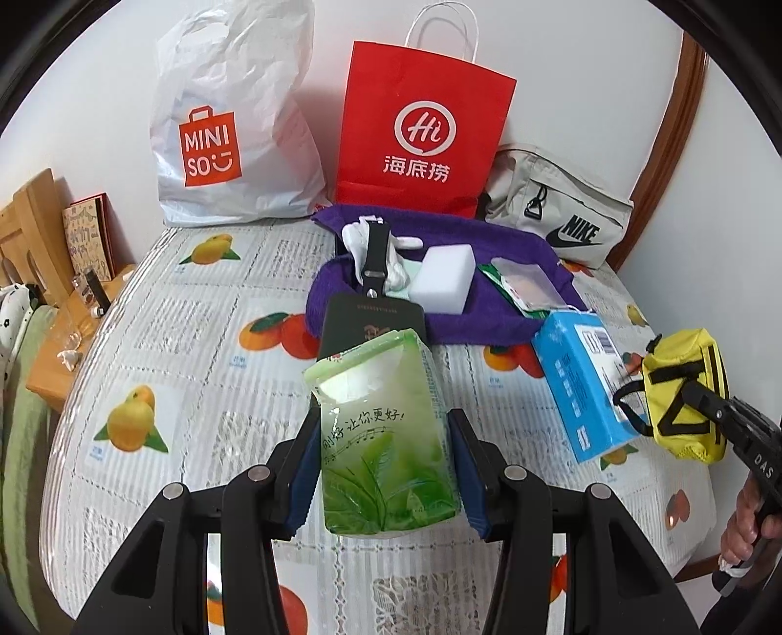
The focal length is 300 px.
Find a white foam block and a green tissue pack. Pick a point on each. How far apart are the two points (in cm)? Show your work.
White foam block: pixel (441, 283), depth ≈ 27.9 cm
Green tissue pack: pixel (386, 466), depth ≈ 9.5 cm
Difference across the image ≈ 10.9 cm
Depth difference = 27.9 - 9.5 = 18.4 cm
Distance = √(difference across the image² + depth difference²) = √(10.9² + 18.4²) = 21.4 cm
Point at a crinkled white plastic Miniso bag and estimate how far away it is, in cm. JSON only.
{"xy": [234, 151], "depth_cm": 26.4}
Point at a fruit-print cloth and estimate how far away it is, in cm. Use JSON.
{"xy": [177, 320], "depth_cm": 25.7}
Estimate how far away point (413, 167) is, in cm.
38.2
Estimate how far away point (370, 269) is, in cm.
31.2
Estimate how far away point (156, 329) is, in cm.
24.4
